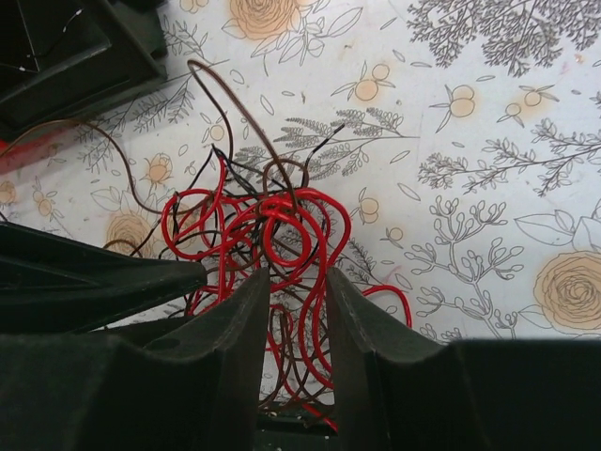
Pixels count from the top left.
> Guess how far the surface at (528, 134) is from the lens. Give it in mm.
Roughly 170 mm from the viewpoint.
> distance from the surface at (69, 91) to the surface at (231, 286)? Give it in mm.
About 141 mm apart.
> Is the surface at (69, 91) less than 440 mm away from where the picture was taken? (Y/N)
Y
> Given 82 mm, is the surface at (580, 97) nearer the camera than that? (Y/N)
N
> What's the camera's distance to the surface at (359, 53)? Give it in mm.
Somewhere near 188 mm.
